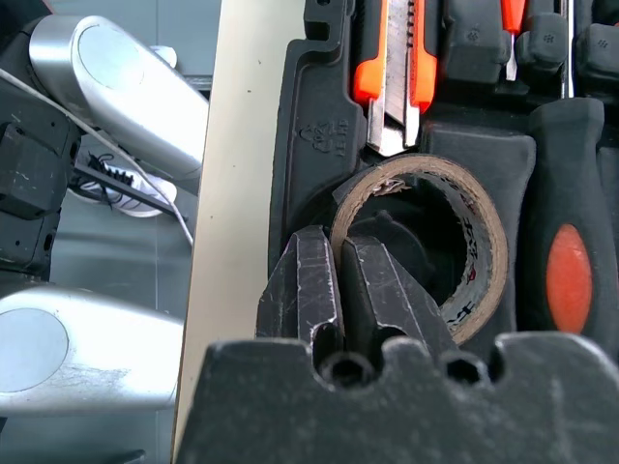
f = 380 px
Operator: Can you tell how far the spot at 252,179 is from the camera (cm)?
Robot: 14.7 centimetres
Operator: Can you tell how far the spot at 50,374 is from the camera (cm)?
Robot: 25.2 centimetres
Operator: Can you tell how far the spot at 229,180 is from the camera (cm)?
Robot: 14.8 centimetres
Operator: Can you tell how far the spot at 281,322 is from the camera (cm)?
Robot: 6.5 centimetres
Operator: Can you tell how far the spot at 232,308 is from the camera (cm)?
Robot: 13.5 centimetres
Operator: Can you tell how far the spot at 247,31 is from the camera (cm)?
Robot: 16.6 centimetres
